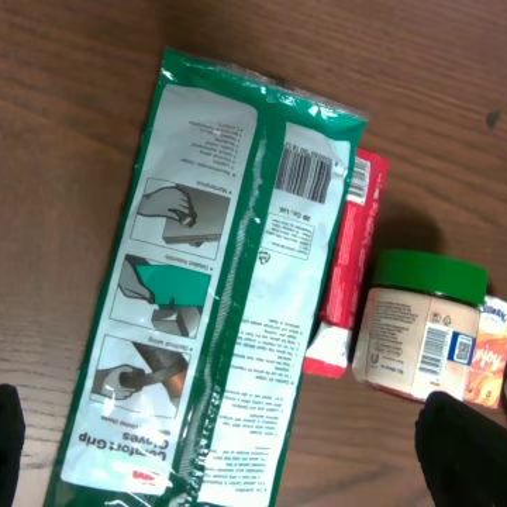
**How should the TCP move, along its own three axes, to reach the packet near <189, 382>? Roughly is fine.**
2 cm to the left, 11 cm down and 13 cm forward

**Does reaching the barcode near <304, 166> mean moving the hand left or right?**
right

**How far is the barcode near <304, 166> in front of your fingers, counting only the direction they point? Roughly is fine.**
21 cm

